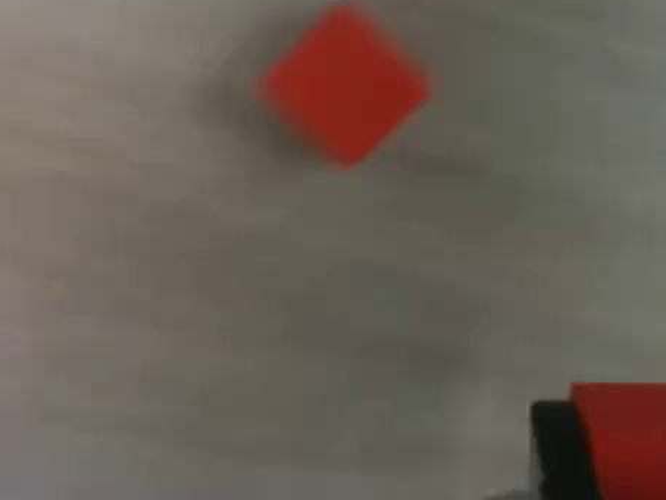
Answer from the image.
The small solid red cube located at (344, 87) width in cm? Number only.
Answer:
2.5
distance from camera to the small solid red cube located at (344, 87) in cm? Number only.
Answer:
17.6
